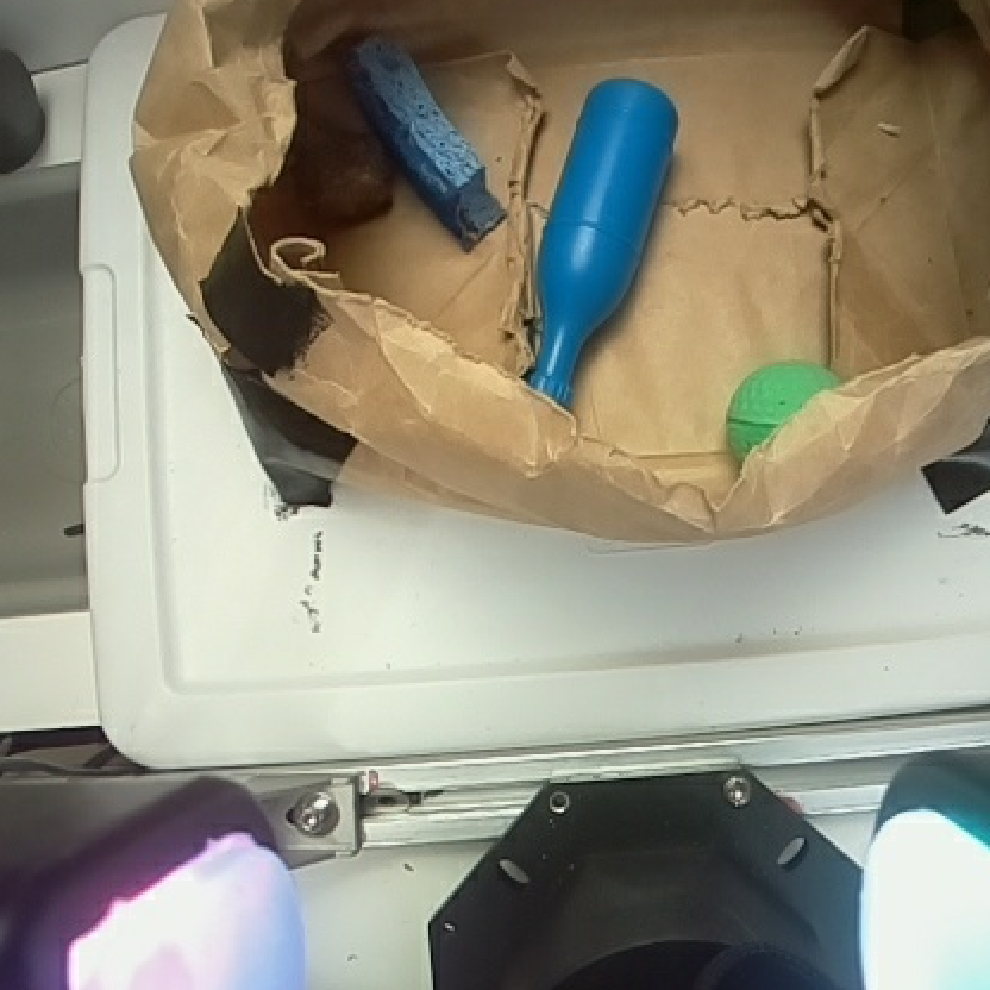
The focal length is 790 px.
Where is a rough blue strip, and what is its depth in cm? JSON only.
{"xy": [405, 115], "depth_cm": 26.0}
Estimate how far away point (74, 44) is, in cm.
30.3
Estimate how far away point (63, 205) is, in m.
0.32
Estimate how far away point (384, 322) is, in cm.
15.8
